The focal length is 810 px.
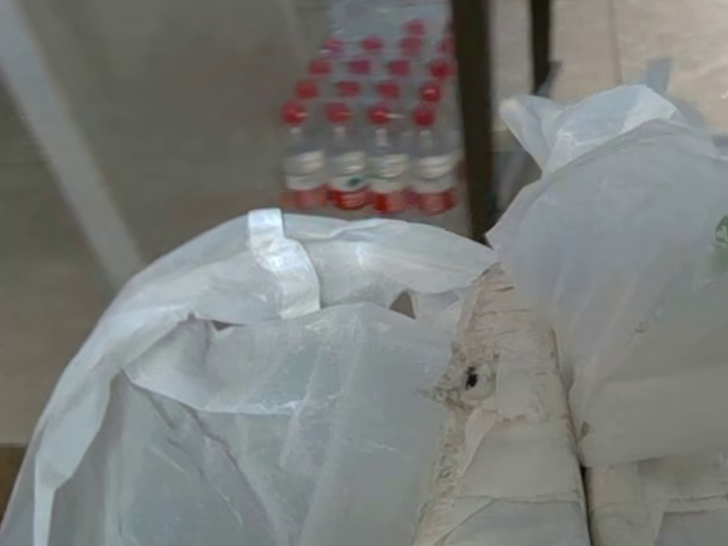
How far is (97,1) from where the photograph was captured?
763mm

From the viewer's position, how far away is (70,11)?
28.63 inches

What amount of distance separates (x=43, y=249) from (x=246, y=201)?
449 millimetres

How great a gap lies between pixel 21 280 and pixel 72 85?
643 mm

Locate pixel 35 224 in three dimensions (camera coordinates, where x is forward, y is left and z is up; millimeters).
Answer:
(1400, 518, 75)

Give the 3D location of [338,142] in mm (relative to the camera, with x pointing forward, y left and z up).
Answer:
(1139, 32, 176)

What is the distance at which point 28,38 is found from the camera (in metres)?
0.687

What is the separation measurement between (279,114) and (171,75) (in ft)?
0.982

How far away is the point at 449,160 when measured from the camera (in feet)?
3.665

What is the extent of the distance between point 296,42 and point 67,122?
1.903ft

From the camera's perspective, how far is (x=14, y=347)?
1177 mm

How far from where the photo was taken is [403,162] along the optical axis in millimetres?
1127

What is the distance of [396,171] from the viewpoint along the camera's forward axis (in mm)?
1137

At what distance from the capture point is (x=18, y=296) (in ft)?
4.150

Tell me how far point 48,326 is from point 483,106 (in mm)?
688

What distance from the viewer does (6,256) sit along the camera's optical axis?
52.87 inches

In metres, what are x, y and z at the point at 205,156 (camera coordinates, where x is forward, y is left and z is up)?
(0.957, 0.174, 0.129)
